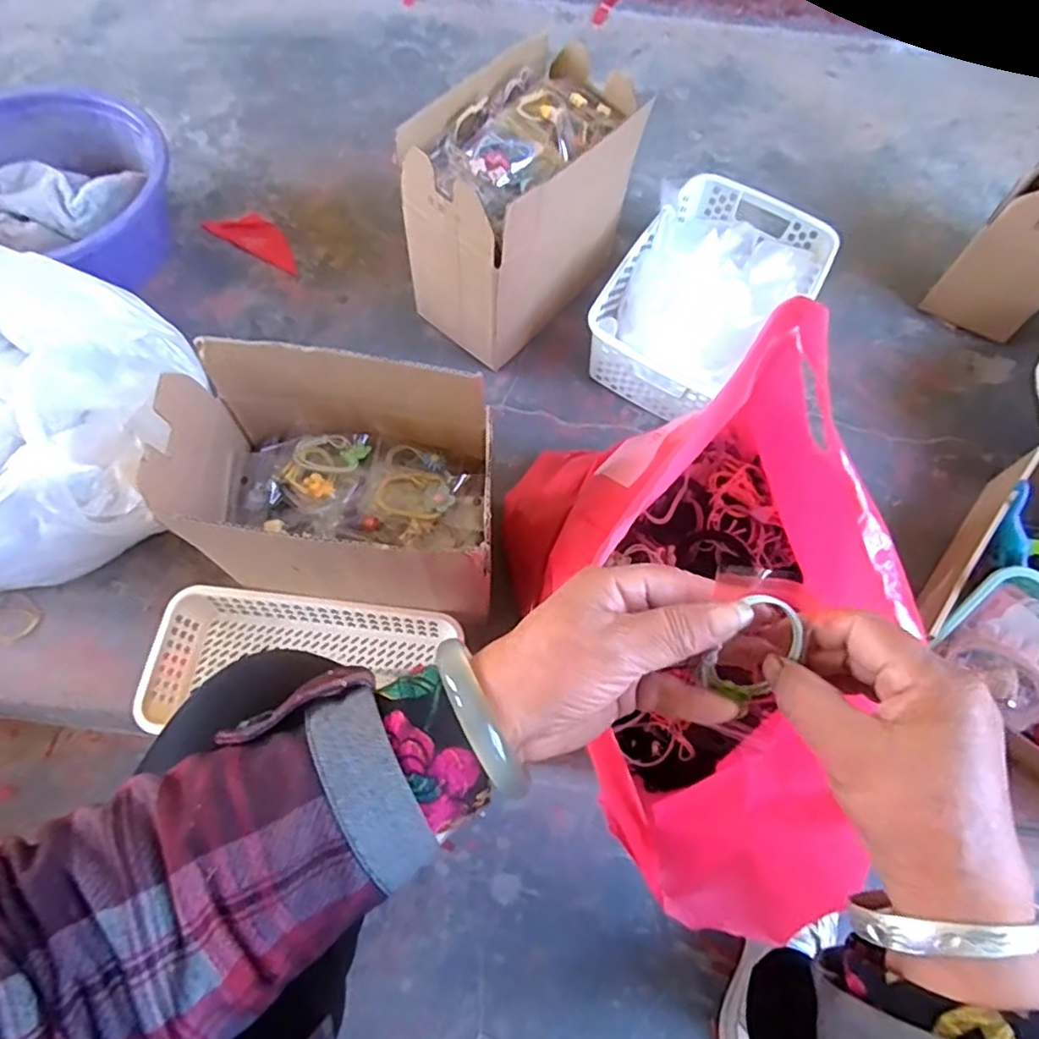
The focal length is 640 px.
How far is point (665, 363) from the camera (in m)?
0.677
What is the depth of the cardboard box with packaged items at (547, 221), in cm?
70.5
